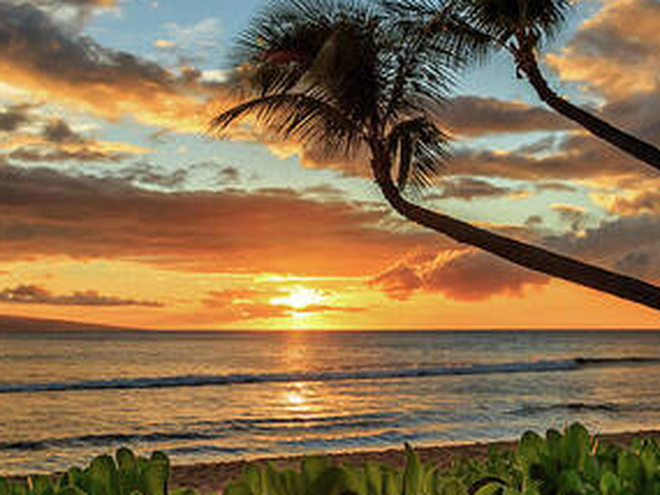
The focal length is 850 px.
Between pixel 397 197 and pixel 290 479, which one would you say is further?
pixel 397 197

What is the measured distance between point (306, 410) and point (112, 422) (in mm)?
6290

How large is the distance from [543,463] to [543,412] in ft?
86.0

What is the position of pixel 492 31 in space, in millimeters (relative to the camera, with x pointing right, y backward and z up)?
(2318, -12170, 3115)

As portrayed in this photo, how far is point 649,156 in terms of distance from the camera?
10896mm

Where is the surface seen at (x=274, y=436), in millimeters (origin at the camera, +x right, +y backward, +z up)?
(-1338, -20499, -4420)

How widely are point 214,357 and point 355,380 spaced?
24.4m

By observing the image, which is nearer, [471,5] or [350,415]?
[471,5]

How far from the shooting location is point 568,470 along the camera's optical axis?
232 cm

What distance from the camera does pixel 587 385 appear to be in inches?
1577

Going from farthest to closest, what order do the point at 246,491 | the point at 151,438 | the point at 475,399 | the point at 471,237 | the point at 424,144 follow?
1. the point at 475,399
2. the point at 151,438
3. the point at 424,144
4. the point at 471,237
5. the point at 246,491

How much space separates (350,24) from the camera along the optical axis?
1207cm

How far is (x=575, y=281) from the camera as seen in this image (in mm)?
10422

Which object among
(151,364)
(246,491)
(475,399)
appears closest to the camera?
(246,491)

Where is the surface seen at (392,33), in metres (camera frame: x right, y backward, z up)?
(0.90, -12.22, 3.11)

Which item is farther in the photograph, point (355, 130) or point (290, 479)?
point (355, 130)

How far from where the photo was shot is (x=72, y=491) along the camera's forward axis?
1009mm

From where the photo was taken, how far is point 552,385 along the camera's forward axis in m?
39.4

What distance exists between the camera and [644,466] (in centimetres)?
228

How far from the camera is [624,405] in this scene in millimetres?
29643

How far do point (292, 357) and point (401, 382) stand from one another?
26.3 m

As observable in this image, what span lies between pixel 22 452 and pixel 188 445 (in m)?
3.55

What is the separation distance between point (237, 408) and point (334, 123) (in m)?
16.1
